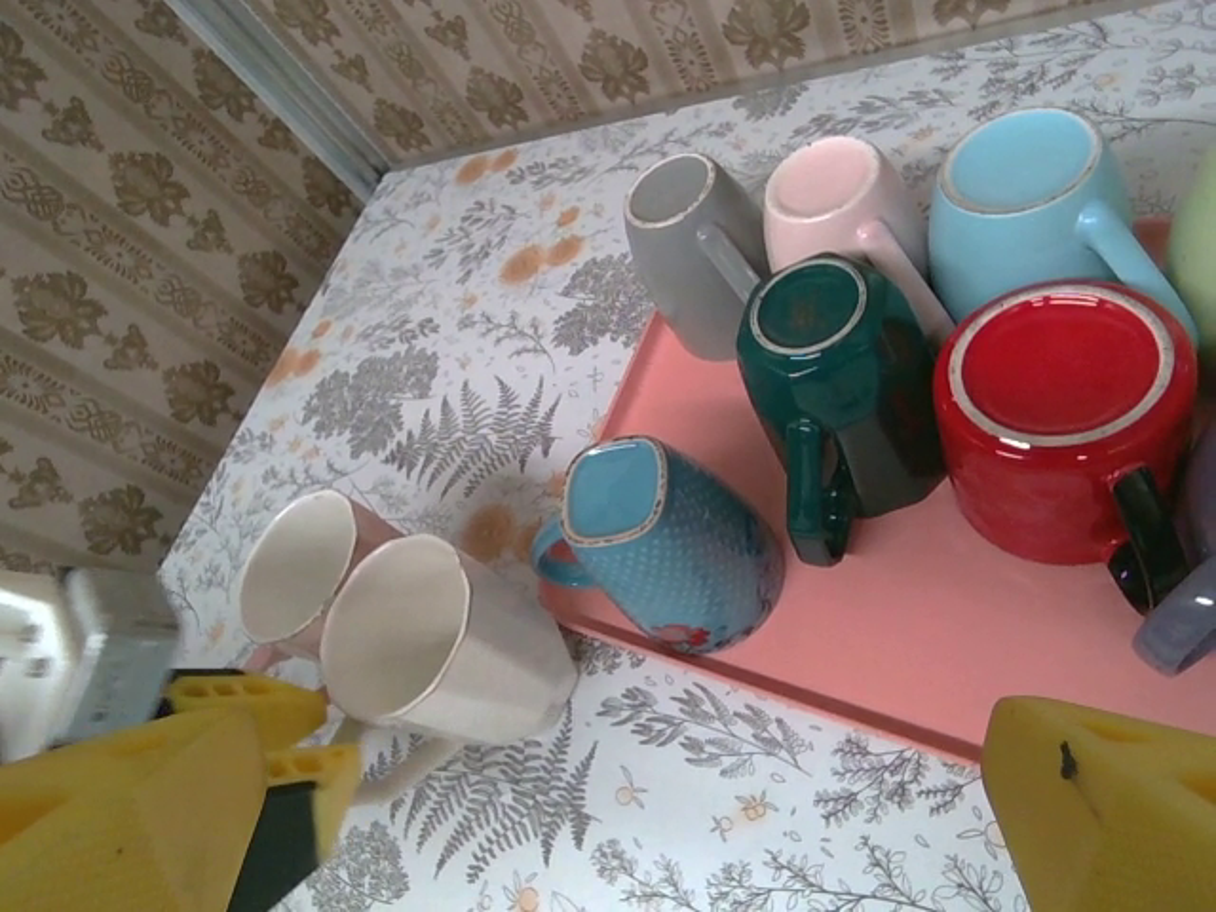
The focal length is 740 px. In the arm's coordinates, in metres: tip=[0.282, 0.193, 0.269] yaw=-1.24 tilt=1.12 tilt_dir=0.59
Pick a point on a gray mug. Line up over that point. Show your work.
Gray mug: pixel (694, 227)
Spot straight below the gripper: (941, 887)
Offset right in the image ≈ -0.028 m
Offset up in the image ≈ 0.284 m
Image right, in the arm's axes = (cos(yaw), sin(yaw)) = (cos(-1.24), sin(-1.24)) = (0.325, -0.946)
Image up, in the arm's axes = (-sin(yaw), cos(yaw)) = (0.946, 0.325)
Move = offset right × image right + offset up × image up = -0.028 × (0.325, -0.946) + 0.284 × (0.946, 0.325) = (0.260, 0.119) m
New position = tip + move = (0.282, 0.193) + (0.260, 0.119) = (0.542, 0.312) m
Distance to move = √(0.260² + 0.119²) = 0.286 m
Lined up to begin with (within 0.02 m)? 0.286 ≥ 0.02, so no
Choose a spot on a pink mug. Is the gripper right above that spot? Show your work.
Pink mug: pixel (838, 198)
Spot straight below the gripper: (941, 887)
Offset right in the image ≈ 0.041 m (as if seen from straight overhead; perspective puts the point's pixel left of the landing spot)
Offset up in the image ≈ 0.255 m
Image right, in the arm's axes = (cos(yaw), sin(yaw)) = (cos(-1.24), sin(-1.24)) = (0.325, -0.946)
Image up, in the arm's axes = (-sin(yaw), cos(yaw)) = (0.946, 0.325)
Move = offset right × image right + offset up × image up = 0.041 × (0.325, -0.946) + 0.255 × (0.946, 0.325) = (0.255, 0.044) m
New position = tip + move = (0.282, 0.193) + (0.255, 0.044) = (0.537, 0.237) m
Distance to move = √(0.255² + 0.044²) = 0.259 m
Lined up (within 0.02 m)? 0.259 ≥ 0.02, so no
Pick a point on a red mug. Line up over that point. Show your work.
Red mug: pixel (1066, 380)
Spot straight below the gripper: (941, 887)
Offset right in the image ≈ 0.094 m
Offset up in the image ≈ 0.143 m
Image right, in the arm's axes = (cos(yaw), sin(yaw)) = (cos(-1.24), sin(-1.24)) = (0.325, -0.946)
Image up, in the arm's axes = (-sin(yaw), cos(yaw)) = (0.946, 0.325)
Move = offset right × image right + offset up × image up = 0.094 × (0.325, -0.946) + 0.143 × (0.946, 0.325) = (0.166, -0.042) m
New position = tip + move = (0.282, 0.193) + (0.166, -0.042) = (0.448, 0.151) m
Distance to move = √(0.166² + (-0.042)²) = 0.171 m
Lined up to begin with (within 0.02 m)? 0.171 ≥ 0.02, so no
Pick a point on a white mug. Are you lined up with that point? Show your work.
White mug: pixel (428, 654)
Spot straight below the gripper: (941, 887)
Offset right in the image ≈ -0.211 m
Offset up in the image ≈ 0.112 m
Image right, in the arm's axes = (cos(yaw), sin(yaw)) = (cos(-1.24), sin(-1.24)) = (0.325, -0.946)
Image up, in the arm's axes = (-sin(yaw), cos(yaw)) = (0.946, 0.325)
Move = offset right × image right + offset up × image up = -0.211 × (0.325, -0.946) + 0.112 × (0.946, 0.325) = (0.037, 0.236) m
New position = tip + move = (0.282, 0.193) + (0.037, 0.236) = (0.319, 0.429) m
Distance to move = √(0.037² + 0.236²) = 0.239 m
Lined up (within 0.02 m)? 0.239 ≥ 0.02, so no
